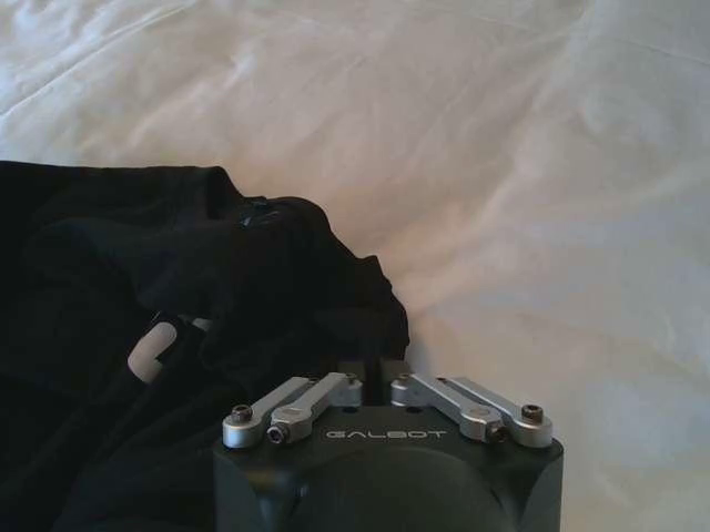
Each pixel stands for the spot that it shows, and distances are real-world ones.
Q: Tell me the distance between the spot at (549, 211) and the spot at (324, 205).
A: 17.0cm
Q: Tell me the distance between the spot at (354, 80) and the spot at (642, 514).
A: 38.6cm
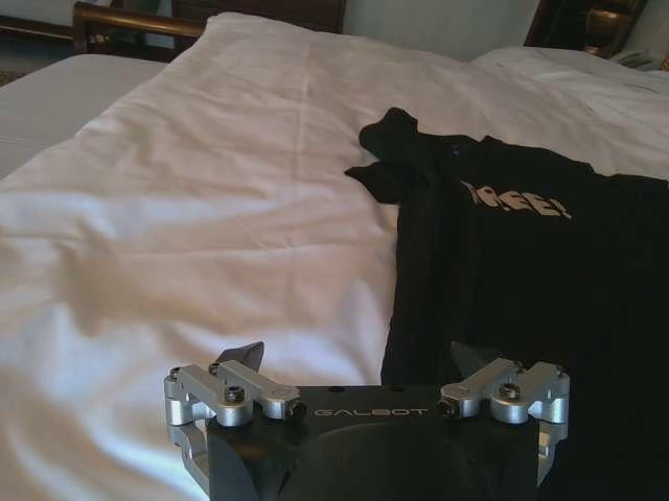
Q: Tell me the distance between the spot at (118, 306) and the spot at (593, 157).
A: 81.2cm
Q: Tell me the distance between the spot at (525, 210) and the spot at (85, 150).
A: 50.6cm
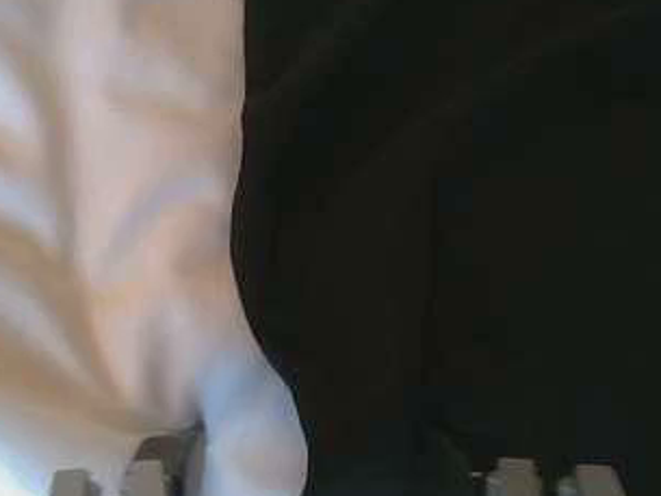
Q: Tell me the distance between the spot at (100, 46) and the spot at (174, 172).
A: 4.8cm
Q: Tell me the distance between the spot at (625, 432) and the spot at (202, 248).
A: 13.7cm
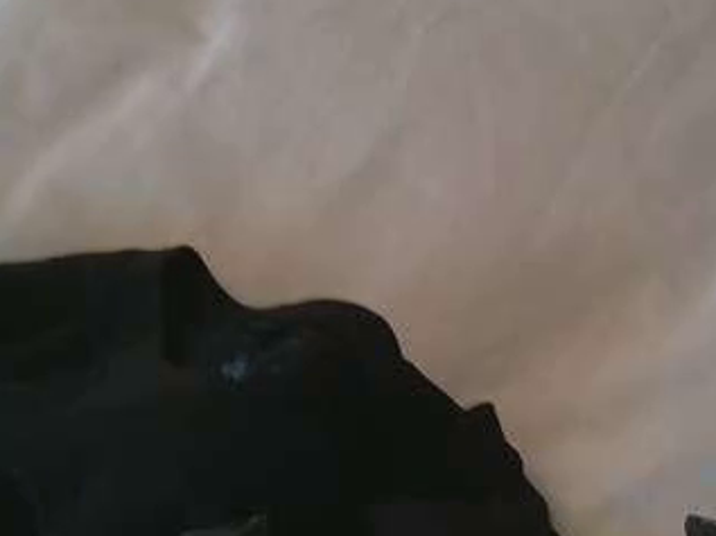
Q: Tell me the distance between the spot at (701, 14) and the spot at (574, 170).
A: 12.6cm
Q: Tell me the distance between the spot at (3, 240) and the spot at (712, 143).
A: 30.8cm
